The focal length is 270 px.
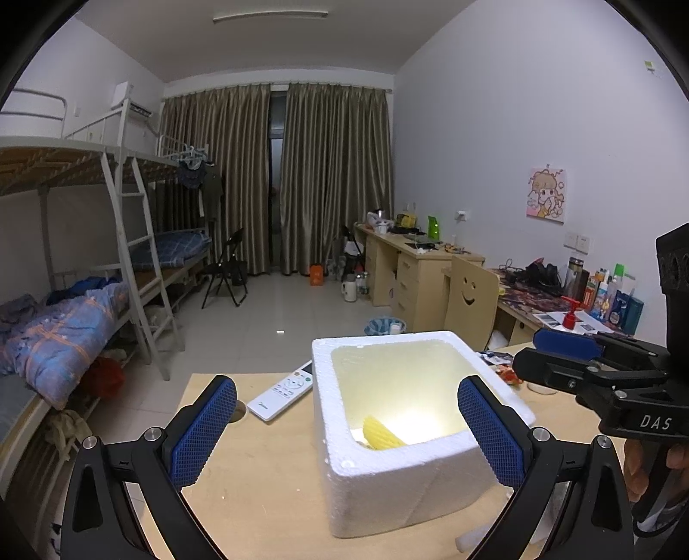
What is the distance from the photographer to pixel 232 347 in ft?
6.067

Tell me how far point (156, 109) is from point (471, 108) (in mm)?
3871

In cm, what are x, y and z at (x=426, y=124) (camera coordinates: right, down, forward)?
(85.4, -187.1, 229.4)

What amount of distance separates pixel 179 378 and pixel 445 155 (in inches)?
110.29

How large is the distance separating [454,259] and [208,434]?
124.6 cm

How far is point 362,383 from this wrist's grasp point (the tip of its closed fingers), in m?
0.186

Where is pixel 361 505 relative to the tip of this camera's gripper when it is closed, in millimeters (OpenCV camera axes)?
(11, 123, 27)

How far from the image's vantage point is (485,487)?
0.207 m

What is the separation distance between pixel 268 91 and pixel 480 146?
282.9 cm

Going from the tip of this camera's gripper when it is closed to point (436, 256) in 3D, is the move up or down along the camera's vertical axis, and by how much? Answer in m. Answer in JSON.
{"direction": "up", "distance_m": 0.309}

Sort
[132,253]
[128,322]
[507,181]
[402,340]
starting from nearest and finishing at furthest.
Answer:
1. [402,340]
2. [507,181]
3. [128,322]
4. [132,253]

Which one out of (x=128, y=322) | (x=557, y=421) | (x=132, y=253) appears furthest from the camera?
(x=132, y=253)

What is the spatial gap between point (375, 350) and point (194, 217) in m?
3.636

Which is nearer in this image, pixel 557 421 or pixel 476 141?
pixel 557 421

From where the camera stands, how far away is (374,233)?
8.349ft

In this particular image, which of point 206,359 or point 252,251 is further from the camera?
point 252,251

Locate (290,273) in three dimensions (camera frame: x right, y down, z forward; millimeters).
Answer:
(-785, -362, 3621)

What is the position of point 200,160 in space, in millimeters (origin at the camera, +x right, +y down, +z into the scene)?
(-1473, -1405, 2108)

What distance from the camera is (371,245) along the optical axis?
2688mm

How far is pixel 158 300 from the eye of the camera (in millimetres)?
1899

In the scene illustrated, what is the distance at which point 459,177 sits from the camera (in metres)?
1.934

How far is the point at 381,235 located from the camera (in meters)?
2.472

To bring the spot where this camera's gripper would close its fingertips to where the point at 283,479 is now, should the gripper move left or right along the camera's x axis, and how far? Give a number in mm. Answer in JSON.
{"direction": "left", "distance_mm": 79}

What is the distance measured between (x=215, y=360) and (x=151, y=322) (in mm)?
650

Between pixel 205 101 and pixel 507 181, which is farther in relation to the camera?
pixel 205 101

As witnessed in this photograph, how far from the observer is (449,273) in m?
1.281

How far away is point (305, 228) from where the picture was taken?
3363mm
